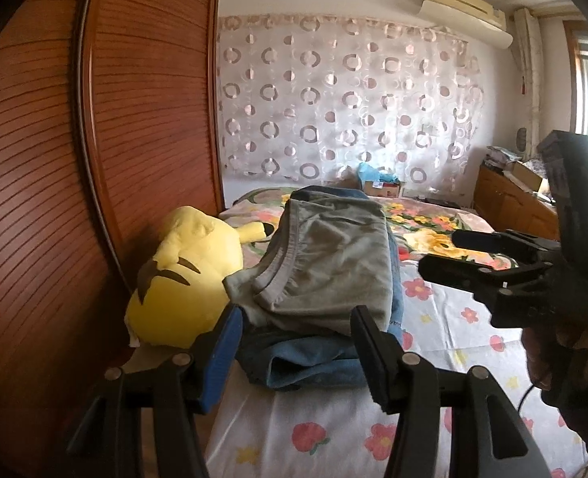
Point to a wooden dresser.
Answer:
(512, 210)

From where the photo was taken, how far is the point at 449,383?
60mm

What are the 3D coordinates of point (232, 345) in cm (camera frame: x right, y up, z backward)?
(-2.7, -4.6, -9.8)

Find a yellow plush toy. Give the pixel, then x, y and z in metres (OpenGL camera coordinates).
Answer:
[186, 278], at (-0.220, -0.080, -0.467)

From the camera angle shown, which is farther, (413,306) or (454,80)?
(454,80)

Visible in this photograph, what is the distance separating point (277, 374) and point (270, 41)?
6.923ft

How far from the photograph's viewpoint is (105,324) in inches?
19.27

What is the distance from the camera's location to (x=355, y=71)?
1.542 meters

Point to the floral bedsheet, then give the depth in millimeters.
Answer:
[331, 435], 176 millimeters

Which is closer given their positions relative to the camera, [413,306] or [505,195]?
[413,306]

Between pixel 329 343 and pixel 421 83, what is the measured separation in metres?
2.098

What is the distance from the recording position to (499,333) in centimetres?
25.7

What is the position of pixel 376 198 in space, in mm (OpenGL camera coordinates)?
(484, 241, -1377)

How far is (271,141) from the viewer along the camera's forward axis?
192.6 cm

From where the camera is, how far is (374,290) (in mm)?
214

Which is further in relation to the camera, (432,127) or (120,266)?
(432,127)

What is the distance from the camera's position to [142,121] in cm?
56.3

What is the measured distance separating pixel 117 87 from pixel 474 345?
2.977 feet

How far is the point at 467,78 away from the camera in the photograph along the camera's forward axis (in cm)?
133.9

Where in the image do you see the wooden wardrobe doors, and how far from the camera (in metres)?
(98,161), 0.425 metres

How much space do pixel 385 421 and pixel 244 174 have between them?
2.124 m
